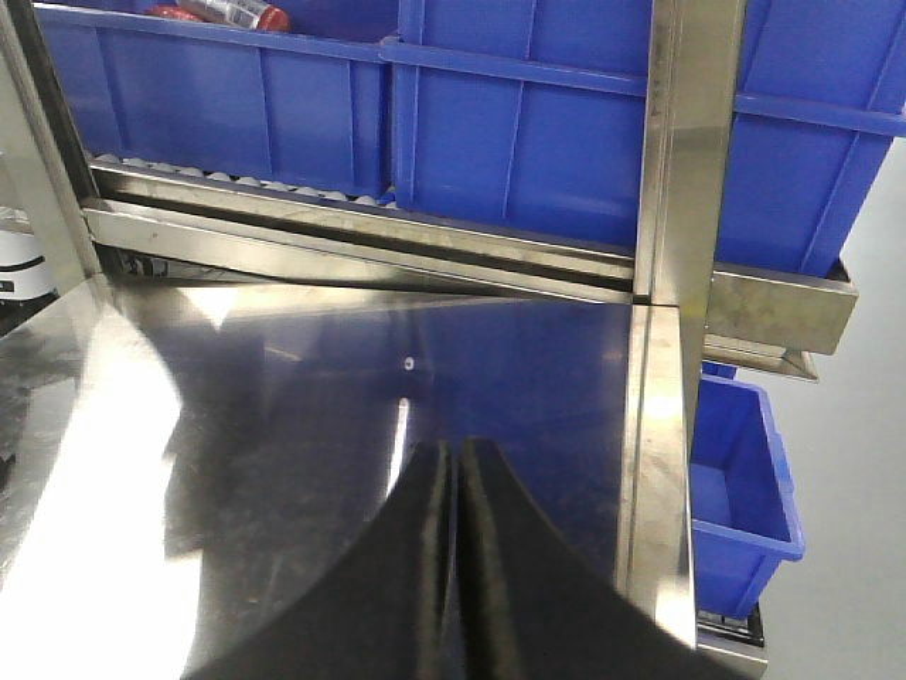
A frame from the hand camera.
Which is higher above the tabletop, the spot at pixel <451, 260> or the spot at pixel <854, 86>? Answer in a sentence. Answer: It's the spot at pixel <854, 86>.
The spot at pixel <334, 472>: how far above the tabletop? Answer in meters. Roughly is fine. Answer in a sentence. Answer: It's 0.00m up.
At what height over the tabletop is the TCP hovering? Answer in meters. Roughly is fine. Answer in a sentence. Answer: The drop is 0.23m.
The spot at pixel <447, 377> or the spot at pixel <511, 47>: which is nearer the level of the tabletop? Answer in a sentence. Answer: The spot at pixel <447, 377> is lower.
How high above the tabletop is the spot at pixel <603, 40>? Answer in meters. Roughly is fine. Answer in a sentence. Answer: Its height is 0.21m.
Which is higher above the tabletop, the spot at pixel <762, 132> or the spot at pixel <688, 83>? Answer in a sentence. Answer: The spot at pixel <688, 83> is higher.
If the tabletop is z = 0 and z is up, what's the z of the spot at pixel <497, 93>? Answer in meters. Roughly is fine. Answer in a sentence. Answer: Its height is 0.17m.
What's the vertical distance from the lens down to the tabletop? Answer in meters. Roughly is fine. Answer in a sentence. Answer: It's 0.32m up.
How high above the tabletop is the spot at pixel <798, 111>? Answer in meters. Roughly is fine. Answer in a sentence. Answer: Its height is 0.16m.
